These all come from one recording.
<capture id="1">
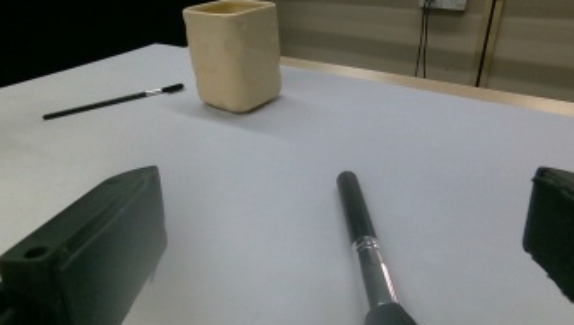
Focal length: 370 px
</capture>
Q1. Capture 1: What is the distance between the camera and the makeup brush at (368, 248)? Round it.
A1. 21 cm

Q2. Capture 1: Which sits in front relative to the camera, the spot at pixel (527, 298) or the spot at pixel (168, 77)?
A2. The spot at pixel (527, 298)

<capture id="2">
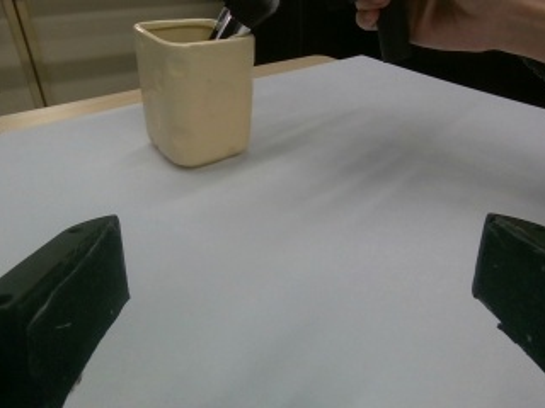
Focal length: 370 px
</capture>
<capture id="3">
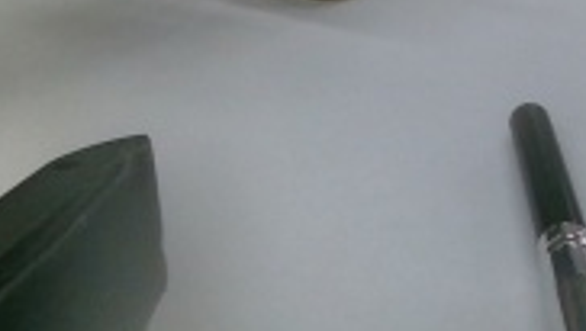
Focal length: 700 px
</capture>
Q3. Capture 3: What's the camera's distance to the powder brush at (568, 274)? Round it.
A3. 19 cm

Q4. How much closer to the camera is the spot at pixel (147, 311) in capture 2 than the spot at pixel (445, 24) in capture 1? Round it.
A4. 118 cm

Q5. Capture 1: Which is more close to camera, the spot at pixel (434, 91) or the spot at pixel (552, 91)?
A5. The spot at pixel (434, 91)

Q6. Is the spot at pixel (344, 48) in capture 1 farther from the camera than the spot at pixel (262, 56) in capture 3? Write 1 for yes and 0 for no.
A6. 1

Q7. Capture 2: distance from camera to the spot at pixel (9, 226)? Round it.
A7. 25 cm

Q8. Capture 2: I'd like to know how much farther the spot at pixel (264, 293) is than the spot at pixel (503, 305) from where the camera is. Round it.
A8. 14 cm

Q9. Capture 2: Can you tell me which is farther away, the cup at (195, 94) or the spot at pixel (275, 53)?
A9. The spot at pixel (275, 53)

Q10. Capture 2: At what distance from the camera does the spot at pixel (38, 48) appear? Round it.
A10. 127 cm

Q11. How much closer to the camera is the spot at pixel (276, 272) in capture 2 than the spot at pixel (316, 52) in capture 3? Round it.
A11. 12 cm

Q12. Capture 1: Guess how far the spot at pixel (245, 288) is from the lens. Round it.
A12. 22 cm

